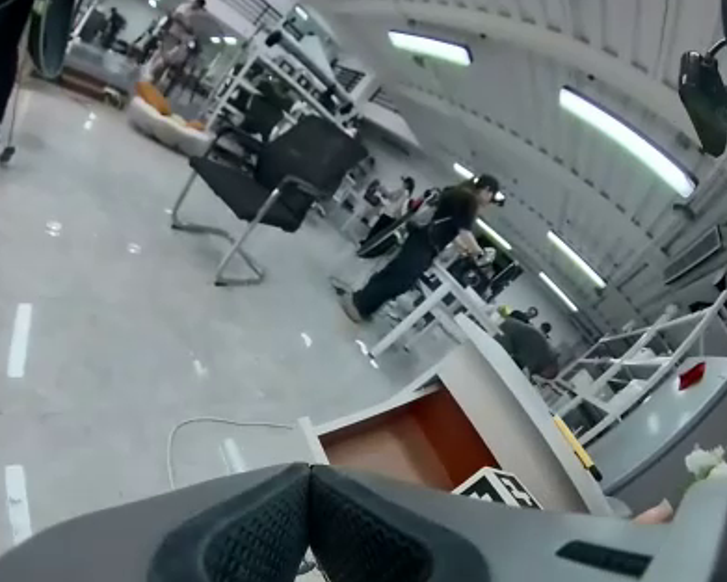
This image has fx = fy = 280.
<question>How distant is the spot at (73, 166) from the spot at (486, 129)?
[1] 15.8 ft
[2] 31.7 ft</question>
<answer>[1] 15.8 ft</answer>
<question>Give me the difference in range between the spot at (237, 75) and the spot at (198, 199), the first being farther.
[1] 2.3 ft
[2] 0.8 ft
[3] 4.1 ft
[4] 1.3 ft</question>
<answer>[3] 4.1 ft</answer>
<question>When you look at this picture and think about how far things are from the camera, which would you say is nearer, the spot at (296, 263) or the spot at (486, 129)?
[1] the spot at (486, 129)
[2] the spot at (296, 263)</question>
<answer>[2] the spot at (296, 263)</answer>
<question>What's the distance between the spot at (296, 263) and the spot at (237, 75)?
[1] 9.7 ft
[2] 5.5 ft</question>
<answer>[1] 9.7 ft</answer>
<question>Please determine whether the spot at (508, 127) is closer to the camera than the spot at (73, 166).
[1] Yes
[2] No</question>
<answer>[2] No</answer>
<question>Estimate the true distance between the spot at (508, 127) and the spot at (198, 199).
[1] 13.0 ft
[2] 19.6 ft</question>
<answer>[1] 13.0 ft</answer>
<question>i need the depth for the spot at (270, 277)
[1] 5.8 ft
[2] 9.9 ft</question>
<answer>[1] 5.8 ft</answer>
